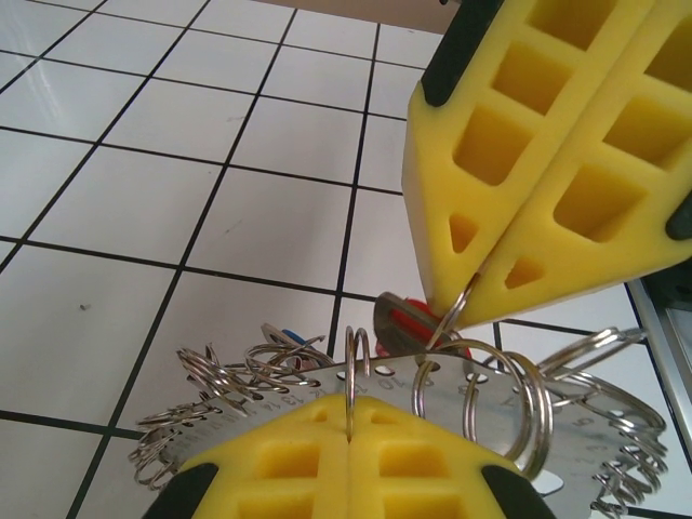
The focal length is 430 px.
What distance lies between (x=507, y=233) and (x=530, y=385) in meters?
0.043

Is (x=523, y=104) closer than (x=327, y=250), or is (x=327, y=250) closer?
(x=523, y=104)

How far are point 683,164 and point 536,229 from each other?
0.073 feet

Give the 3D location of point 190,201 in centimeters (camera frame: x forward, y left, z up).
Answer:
(30.1, 10.8, 4.2)

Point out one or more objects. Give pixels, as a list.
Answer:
- keyring [416, 393]

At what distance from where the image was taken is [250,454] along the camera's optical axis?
6.8 centimetres

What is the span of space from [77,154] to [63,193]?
0.041 m

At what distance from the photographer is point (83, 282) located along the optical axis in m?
0.251

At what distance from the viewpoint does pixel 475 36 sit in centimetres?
6.9

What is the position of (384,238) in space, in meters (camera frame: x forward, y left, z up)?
(0.300, -0.028, 0.016)

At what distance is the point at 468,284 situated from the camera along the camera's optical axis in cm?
7.3

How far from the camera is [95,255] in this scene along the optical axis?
0.264 m

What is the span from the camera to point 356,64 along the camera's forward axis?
1.456 feet

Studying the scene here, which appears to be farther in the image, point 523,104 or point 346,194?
point 346,194

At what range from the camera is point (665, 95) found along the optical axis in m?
0.063

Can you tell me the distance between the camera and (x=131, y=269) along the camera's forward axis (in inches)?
10.26

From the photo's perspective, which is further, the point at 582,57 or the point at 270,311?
the point at 270,311
